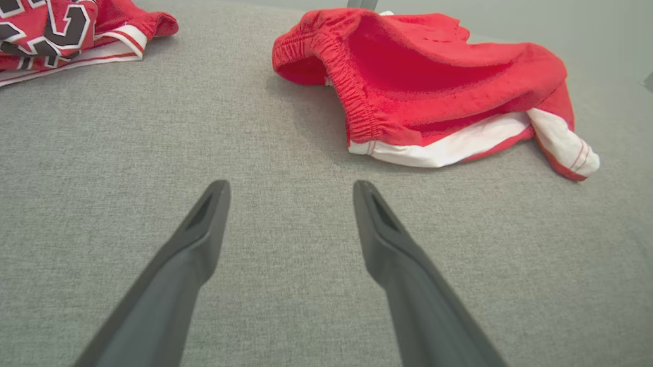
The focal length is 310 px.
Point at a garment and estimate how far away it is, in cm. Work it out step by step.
Pixel: (448, 98)
Edges: (284, 78), (570, 102)
Apparent span = √((570 − 284)² + (102 − 78)²) = 287 px
Actual span ≈ 25.6 cm
Depth = focal length × actual span ÷ apparent span = 310 × 25.6 ÷ 287 = 27.7 cm
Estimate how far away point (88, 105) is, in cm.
22.9
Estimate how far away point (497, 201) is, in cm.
23.3
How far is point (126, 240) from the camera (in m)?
0.17
